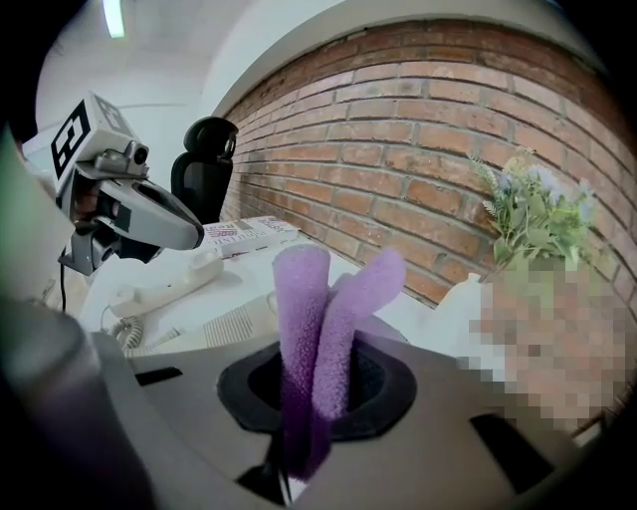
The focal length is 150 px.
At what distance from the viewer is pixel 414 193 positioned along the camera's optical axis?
26.3 cm

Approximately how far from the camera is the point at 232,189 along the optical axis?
0.96 metres

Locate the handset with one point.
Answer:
(164, 283)

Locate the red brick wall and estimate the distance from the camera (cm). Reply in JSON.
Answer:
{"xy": [398, 149], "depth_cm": 26.0}

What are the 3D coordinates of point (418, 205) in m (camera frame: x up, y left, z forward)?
(0.097, -0.198, 0.264)

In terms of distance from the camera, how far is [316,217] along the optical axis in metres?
0.46

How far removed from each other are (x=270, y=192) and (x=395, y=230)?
53.9 cm

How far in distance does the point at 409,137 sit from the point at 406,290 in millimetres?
333

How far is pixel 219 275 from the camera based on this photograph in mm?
262

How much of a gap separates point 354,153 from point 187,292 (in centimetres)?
45.5

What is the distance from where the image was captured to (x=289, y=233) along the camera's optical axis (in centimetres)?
44.8

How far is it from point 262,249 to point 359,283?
35.0cm

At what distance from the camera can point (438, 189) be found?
23.1 centimetres

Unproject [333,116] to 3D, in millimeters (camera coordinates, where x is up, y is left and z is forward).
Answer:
(385, -38, 332)

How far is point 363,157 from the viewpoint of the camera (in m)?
0.32

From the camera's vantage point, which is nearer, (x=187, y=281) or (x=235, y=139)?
(x=187, y=281)

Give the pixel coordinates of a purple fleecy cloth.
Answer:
(307, 328)

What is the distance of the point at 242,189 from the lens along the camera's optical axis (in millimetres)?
826

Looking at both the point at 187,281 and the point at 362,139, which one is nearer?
the point at 187,281

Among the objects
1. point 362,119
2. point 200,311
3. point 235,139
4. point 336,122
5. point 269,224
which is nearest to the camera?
point 200,311
